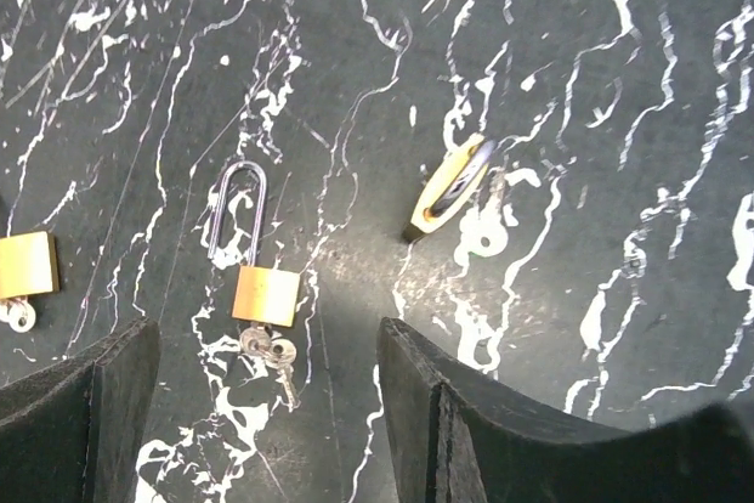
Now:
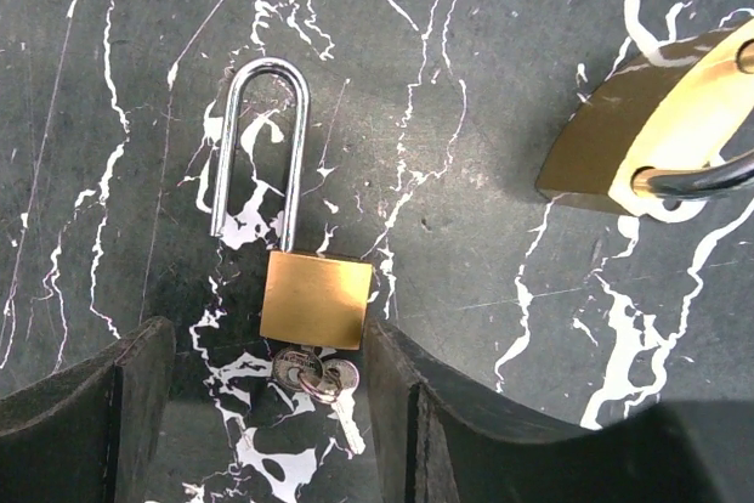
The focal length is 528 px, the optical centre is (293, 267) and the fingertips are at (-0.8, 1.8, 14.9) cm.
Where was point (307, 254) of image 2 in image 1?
[261, 268]
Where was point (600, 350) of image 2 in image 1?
[452, 338]
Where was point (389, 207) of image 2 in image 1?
[313, 244]
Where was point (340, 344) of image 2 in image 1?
[279, 322]
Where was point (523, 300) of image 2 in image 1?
[399, 304]
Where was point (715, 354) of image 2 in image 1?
[529, 342]
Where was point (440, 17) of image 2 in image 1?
[340, 140]
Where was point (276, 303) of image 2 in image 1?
[242, 296]
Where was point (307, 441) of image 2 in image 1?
[262, 398]
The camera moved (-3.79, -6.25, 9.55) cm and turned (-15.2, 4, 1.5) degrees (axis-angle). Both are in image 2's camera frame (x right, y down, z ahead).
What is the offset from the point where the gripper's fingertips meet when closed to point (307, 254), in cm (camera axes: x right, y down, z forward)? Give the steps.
Same point in image 1: (261, 268)
Lens distortion: small
Corrected for the turn = (261, 268) rotated by (15.2, -4, -1.5) degrees = (220, 125)
Disparity in y = 125 − 254 = -129 px
Pixels from centre = 125 − 267 = -142 px
Depth = (focal length × move down − pixels from centre × move ahead) / disparity = (528 × (-6.25) − (-142) × 9.55) / (-129) = (-3300 − (-1356.1)) / (-129) = -1943.9 / (-129) = 15.1 cm
Right of the camera = (x − centre x) × depth / focal length = (307 − 293) × 15.1 / 528 = 0.4 cm
Down from the camera = (y − centre y) × depth / focal length = (254 − 267) × 15.1 / 528 = -0.4 cm
Offset = (right, down, depth) − fingertips = (0.4, -0.4, 15.1) − (-0.8, 1.8, 14.9) = (1.2, -2.2, 0.2) cm
Between the fingers? no
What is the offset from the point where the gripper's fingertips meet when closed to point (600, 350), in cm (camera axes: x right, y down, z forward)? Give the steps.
Same point in image 1: (452, 338)
Lens distortion: small
Corrected for the turn = (452, 338) rotated by (15.2, -4, -1.5) degrees = (412, 193)
Disparity in x = 412 − 600 = -188 px
Pixels from centre = 412 − 293 = 119 px
Depth = (focal length × move right − pixels from centre × move ahead) / disparity = (528 × (-3.79) − 119 × 9.55) / (-188) = (-2001.12 − 1136.45) / (-188) = -3137.57 / (-188) = 16.7 cm
Right of the camera = (x − centre x) × depth / focal length = (600 − 293) × 16.7 / 528 = 9.7 cm
Down from the camera = (y − centre y) × depth / focal length = (350 − 267) × 16.7 / 528 = 2.6 cm
Offset = (right, down, depth) − fingertips = (9.7, 2.6, 16.7) − (-0.8, 1.8, 14.9) = (10.5, 0.8, 1.8) cm
Between the fingers? no
